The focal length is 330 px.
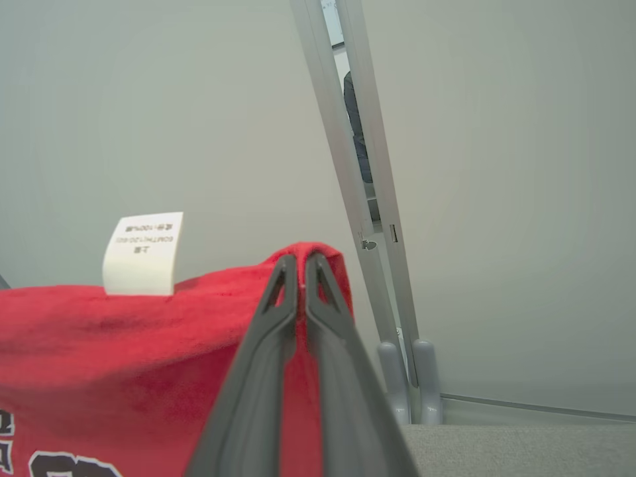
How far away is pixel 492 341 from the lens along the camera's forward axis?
2.073 ft

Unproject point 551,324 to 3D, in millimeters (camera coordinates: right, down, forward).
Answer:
(404, 149, 595)

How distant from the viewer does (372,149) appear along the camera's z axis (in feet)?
1.69

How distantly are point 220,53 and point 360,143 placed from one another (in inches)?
9.92

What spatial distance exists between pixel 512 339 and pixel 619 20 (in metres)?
0.50

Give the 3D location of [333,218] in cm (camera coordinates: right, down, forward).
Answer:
(2.7, -3.4, 57.2)

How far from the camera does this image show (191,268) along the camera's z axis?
67.3 centimetres

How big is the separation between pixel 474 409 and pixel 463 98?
0.61m

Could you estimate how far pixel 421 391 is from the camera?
0.71 m

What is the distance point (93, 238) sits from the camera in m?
0.68

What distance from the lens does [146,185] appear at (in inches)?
23.69

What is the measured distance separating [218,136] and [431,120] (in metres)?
0.33

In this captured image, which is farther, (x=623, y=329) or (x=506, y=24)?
(x=623, y=329)

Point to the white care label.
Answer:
(142, 254)

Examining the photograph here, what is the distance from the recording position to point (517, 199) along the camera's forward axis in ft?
1.67

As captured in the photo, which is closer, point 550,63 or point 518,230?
point 550,63

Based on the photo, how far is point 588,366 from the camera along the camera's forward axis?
620 millimetres

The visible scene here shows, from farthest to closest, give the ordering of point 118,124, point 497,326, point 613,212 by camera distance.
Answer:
point 497,326
point 118,124
point 613,212
